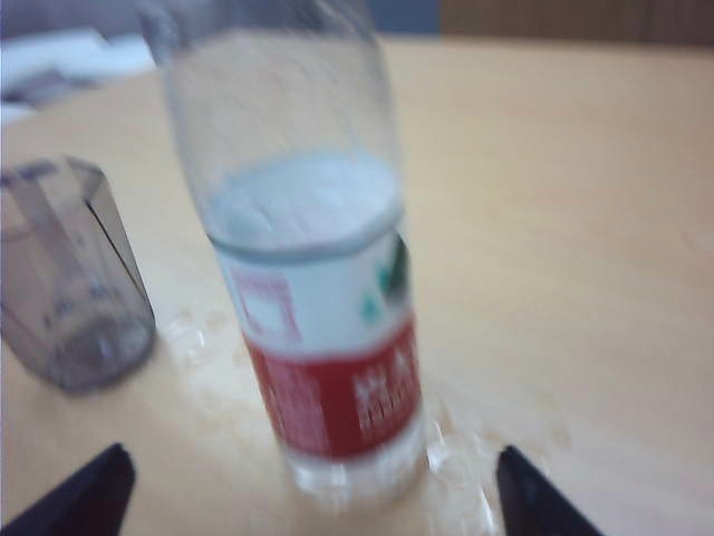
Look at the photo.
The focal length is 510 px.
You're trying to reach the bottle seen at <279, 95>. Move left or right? left
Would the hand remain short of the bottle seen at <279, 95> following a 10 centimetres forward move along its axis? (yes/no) no
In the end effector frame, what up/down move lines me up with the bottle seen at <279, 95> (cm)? 5.3 centimetres up
